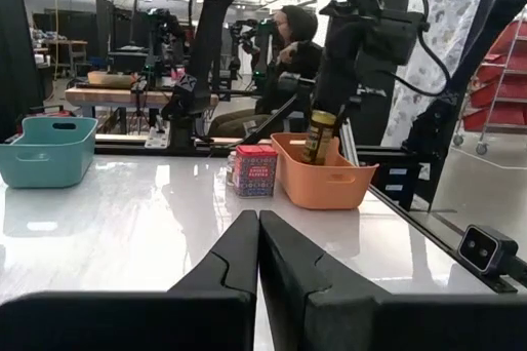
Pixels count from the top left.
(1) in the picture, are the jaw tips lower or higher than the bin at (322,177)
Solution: lower
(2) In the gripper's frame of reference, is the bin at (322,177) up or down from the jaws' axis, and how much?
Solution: down 13.0cm
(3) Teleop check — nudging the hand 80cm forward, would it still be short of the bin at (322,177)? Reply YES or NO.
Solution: NO
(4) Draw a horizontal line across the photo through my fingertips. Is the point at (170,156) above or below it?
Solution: above
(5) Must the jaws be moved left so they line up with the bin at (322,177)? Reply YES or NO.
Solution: NO
